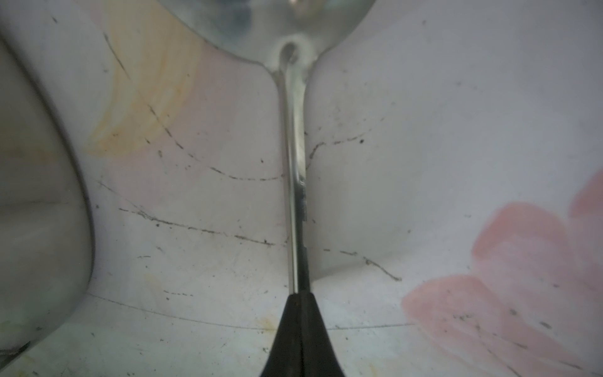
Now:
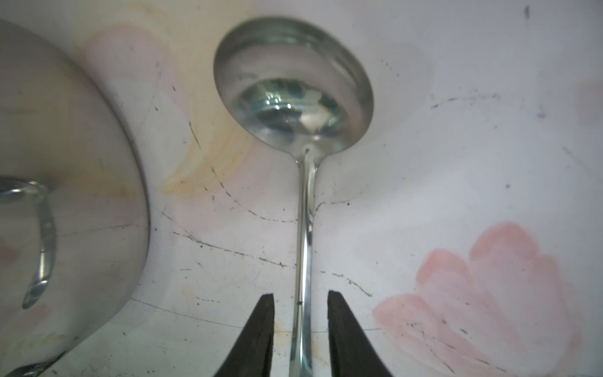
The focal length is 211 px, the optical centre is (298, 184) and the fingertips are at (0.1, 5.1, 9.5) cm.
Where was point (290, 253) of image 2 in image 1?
[277, 226]
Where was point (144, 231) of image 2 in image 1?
[80, 210]
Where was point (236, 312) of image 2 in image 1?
[215, 307]
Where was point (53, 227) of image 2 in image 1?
out of view
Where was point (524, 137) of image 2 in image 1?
out of view
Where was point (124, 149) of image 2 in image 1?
[26, 93]
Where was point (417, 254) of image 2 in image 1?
[476, 214]
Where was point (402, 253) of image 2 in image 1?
[450, 213]
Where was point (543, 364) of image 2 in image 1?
out of view
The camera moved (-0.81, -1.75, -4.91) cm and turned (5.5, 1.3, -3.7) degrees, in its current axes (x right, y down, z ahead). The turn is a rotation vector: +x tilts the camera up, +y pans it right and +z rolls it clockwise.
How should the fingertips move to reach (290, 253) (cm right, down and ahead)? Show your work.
Same point in image 1: (277, 226)
Lens distortion: small
Corrected for the turn = (277, 226) rotated by (-5.5, -1.3, 3.7) degrees = (268, 246)
Parallax in x = 268 − 290 = -22 px
Pixels from centre = 268 − 298 = -30 px
Depth = (focal length × move right − pixels from centre × move ahead) ÷ parallax = (211 × (-0.81) − (-30) × (-4.91)) ÷ (-22) = (-170.91 − 147.3) ÷ (-22) = -318.21 ÷ (-22) = 14.5 cm
Right of the camera ≈ -0.6 cm
Down from the camera ≈ 4.4 cm
From the fingertips = (right, down, depth) − fingertips = (-0.6, 4.4, 14.5) − (0.1, 5.1, 9.5) = (-0.7, -0.7, 5.0) cm
Would the fingertips close on that exact spot? no
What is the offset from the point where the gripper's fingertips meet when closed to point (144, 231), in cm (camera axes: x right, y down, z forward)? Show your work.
Same point in image 1: (80, 210)
Lens distortion: small
Corrected for the turn = (80, 210) rotated by (-5.5, -1.3, 3.7) degrees = (65, 217)
Parallax in x = 65 − 144 = -79 px
Pixels from centre = 65 − 298 = -233 px
Depth = (focal length × move right − pixels from centre × move ahead) ÷ parallax = (211 × (-0.81) − (-233) × (-4.91)) ÷ (-79) = (-170.91 − 1144.03) ÷ (-79) = -1314.94 ÷ (-79) = 16.6 cm
Right of the camera ≈ -12.1 cm
Down from the camera ≈ 3.5 cm
From the fingertips = (right, down, depth) − fingertips = (-12.1, 3.5, 16.6) − (0.1, 5.1, 9.5) = (-12.2, -1.6, 7.1) cm
Would the fingertips close on that exact spot? no
